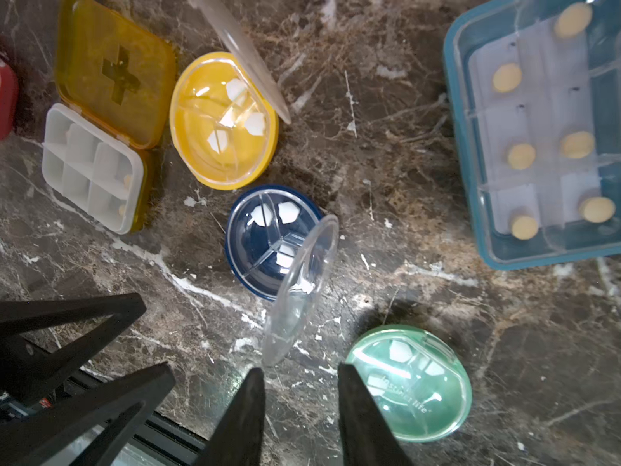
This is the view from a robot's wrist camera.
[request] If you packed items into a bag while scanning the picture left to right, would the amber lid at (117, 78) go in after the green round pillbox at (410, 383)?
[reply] no
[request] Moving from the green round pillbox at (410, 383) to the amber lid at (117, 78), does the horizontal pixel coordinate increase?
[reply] no
